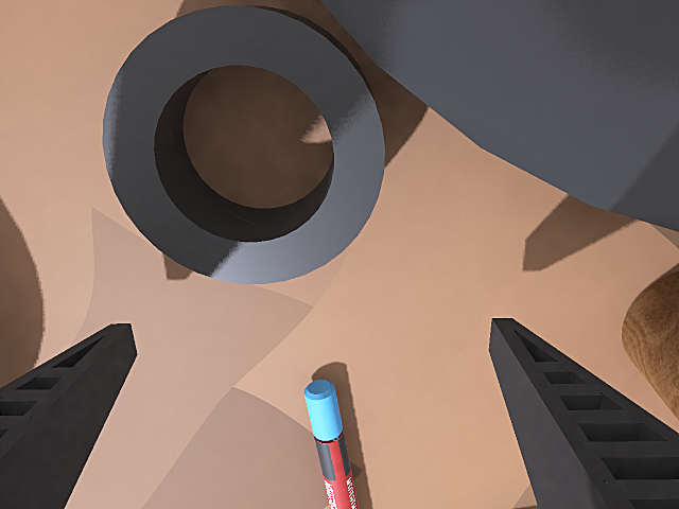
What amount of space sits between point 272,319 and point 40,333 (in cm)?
5.8

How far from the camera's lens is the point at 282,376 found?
0.461ft

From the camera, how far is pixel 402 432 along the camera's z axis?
147 millimetres

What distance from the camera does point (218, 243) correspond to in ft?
0.343

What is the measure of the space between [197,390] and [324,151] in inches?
2.81

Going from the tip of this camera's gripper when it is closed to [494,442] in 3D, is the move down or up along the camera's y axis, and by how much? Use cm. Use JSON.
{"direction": "down", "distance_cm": 3.3}

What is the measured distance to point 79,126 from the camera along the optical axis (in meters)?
0.115

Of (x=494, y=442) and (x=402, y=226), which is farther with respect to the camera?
(x=494, y=442)

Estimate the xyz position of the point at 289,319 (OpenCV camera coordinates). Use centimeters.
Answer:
(-1.2, 1.6, 13.3)

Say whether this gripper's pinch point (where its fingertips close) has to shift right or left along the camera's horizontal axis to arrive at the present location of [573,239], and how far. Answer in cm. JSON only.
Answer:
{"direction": "right", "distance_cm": 5.9}

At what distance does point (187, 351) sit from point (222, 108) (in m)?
0.061

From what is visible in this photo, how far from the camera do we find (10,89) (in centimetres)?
11.2

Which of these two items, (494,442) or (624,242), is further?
(494,442)

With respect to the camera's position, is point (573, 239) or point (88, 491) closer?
point (573, 239)

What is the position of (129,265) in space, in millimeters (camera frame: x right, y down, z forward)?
(-49, 3, 128)

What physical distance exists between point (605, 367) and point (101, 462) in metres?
0.137

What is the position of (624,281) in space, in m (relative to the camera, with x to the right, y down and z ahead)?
(0.066, 0.006, 0.128)

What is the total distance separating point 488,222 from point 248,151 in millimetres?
55

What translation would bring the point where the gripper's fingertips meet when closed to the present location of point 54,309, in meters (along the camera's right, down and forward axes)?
(-0.063, -0.004, 0.016)

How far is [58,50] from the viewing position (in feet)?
0.356

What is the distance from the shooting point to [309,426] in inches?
5.79

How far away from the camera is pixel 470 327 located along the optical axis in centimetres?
13.4

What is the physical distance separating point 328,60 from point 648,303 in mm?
91

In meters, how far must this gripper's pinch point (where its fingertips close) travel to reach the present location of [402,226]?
0.032

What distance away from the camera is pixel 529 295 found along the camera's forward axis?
130 millimetres
